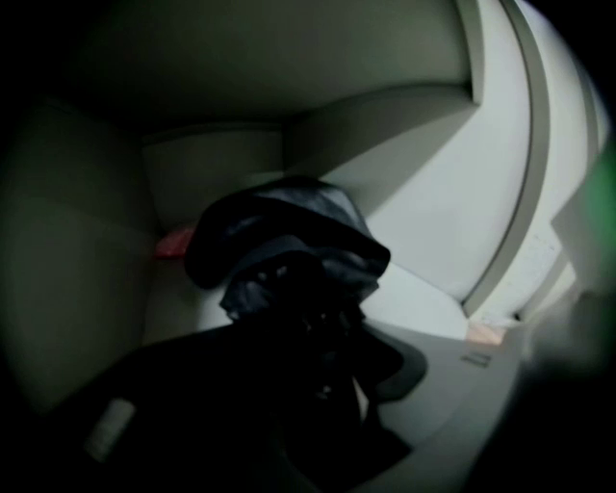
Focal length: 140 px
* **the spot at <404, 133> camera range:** 12cm.
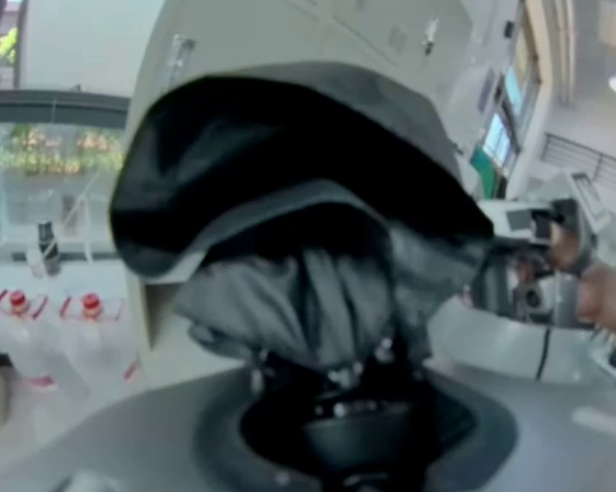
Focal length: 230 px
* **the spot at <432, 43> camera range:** 50cm.
